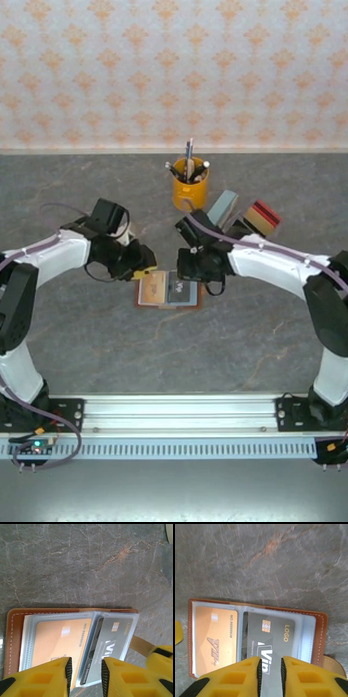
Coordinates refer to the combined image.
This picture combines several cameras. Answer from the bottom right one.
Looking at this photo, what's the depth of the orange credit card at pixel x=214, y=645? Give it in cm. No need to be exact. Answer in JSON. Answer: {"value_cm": 16}
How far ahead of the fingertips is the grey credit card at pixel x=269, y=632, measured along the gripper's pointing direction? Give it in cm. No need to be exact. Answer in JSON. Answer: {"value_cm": 4}
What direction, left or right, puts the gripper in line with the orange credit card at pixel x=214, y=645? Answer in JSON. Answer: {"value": "left"}
